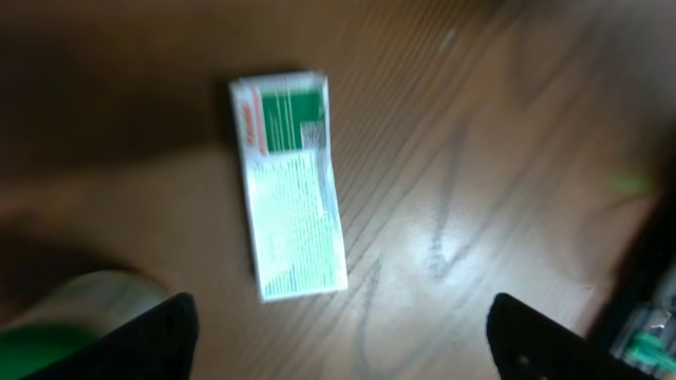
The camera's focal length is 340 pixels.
the brown wooden table at x=476, y=158 depth value:
243 mm
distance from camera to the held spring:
held spring not found
depth to the small white-and-green printed packet:
188 mm
foreground pick, pixel x=283, y=22 vs pixel x=319, y=354:
pixel x=283, y=22
